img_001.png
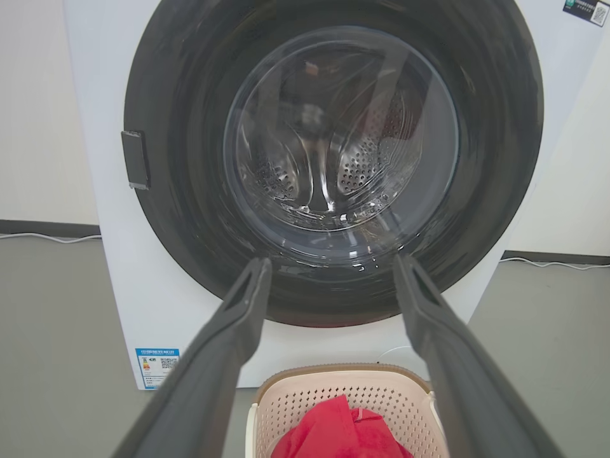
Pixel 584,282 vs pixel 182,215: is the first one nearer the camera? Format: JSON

{"estimate": false}

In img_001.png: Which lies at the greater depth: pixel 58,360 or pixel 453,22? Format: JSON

{"estimate": "pixel 58,360"}

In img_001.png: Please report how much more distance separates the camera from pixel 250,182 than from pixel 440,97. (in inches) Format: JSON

{"estimate_in": 2.6}

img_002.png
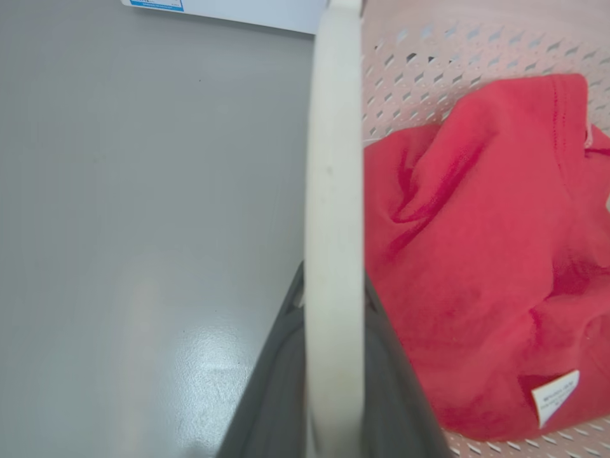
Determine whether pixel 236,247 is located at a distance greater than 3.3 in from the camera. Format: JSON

{"estimate": true}

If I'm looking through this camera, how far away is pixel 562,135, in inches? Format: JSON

{"estimate_in": 5.7}

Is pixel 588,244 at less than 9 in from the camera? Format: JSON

{"estimate": true}

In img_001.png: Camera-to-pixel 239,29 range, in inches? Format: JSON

{"estimate_in": 11.5}

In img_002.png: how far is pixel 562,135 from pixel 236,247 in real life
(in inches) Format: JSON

{"estimate_in": 7.8}

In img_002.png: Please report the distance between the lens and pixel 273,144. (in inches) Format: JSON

{"estimate_in": 8.3}

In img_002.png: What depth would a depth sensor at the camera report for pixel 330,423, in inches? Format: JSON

{"estimate_in": 2.3}

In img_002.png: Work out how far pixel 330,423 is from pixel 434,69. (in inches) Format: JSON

{"estimate_in": 6.3}

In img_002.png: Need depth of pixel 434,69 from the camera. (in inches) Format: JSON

{"estimate_in": 5.8}

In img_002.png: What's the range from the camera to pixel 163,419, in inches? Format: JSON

{"estimate_in": 7.6}

